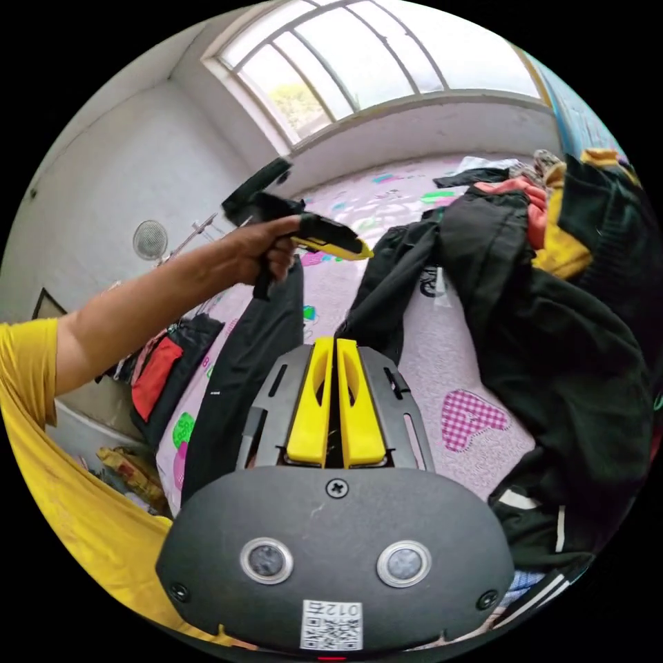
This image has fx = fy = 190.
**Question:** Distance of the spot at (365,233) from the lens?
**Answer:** 23.6 in

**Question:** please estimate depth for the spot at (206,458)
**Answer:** 13.7 in

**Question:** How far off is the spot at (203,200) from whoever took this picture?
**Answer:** 58.7 in

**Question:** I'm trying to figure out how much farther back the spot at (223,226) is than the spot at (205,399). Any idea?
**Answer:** 42.5 in

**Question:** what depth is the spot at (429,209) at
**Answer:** 20.8 in

